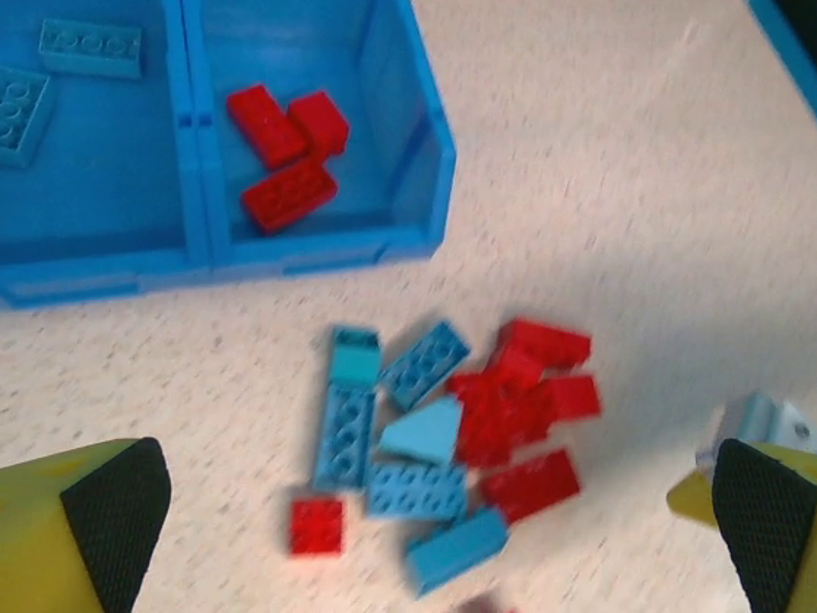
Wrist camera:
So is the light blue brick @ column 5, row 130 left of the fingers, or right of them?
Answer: left
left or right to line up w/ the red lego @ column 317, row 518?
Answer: left
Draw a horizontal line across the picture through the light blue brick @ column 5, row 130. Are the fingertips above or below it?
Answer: below
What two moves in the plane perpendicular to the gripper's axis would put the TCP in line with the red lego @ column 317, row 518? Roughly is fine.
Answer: left by 7 centimeters, then down by 22 centimeters
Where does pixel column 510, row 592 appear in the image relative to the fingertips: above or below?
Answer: below
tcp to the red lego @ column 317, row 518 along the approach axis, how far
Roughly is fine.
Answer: 16 centimeters
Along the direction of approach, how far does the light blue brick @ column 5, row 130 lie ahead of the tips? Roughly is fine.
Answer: 30 centimeters
